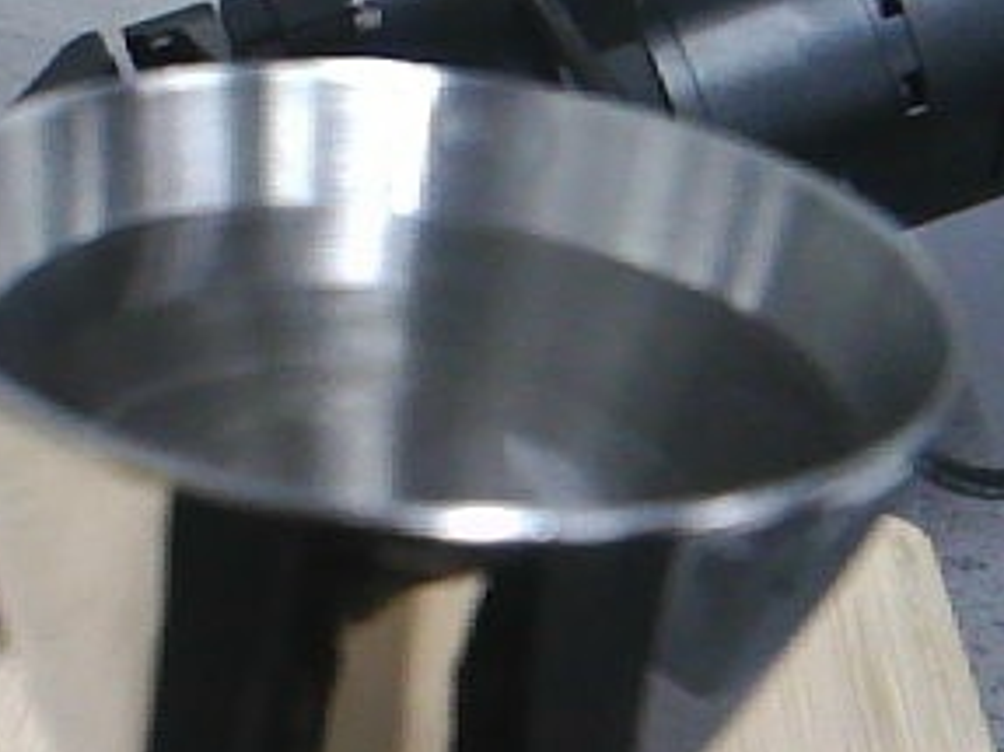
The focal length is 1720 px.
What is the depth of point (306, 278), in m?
0.097
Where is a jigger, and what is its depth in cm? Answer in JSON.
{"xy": [418, 431], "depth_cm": 9.6}
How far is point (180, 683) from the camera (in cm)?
6.7
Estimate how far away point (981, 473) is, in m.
0.359
